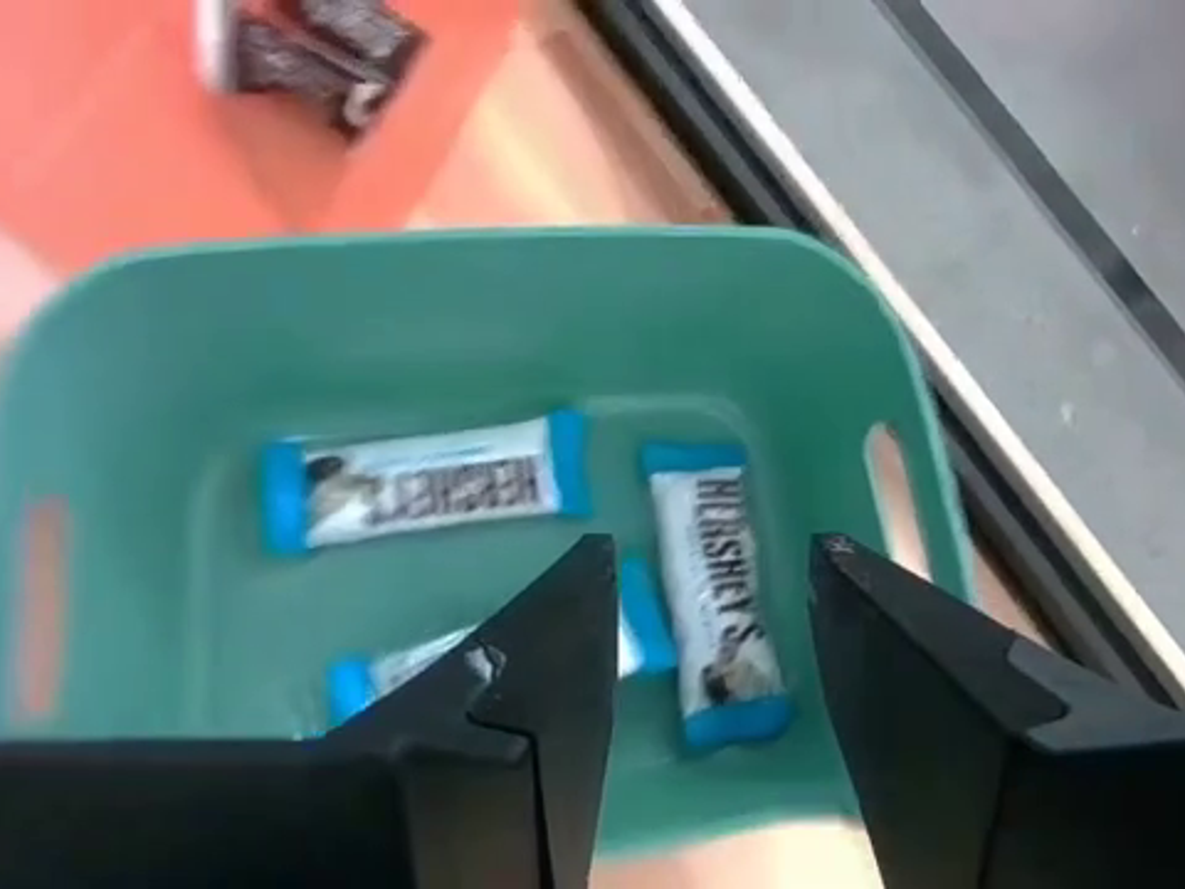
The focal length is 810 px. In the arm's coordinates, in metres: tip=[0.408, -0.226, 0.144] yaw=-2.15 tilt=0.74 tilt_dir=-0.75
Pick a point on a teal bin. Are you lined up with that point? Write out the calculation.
Teal bin: pixel (714, 334)
Where the gripper would land, going straight down: (619, 670)
Error right in the picture ≈ 0.022 m
Error up in the picture ≈ 0.092 m
Picture right, in the arm's axes = (cos(yaw), sin(yaw)) = (cos(-2.15), sin(-2.15)) = (-0.547, -0.837)
Picture up, in the arm's axes = (-sin(yaw), cos(yaw)) = (0.837, -0.547)
Move = error right × picture right + error up × picture up = 0.022 × (-0.547, -0.837) + 0.092 × (0.837, -0.547) = (0.065, -0.069) m
Goal = tip + move = (0.408, -0.226) + (0.065, -0.069) = (0.473, -0.295) m
Distance to move = √(0.065² + (-0.069)²) = 0.095 m
Lined up (within 0.02 m)? 0.095 ≥ 0.02, so no
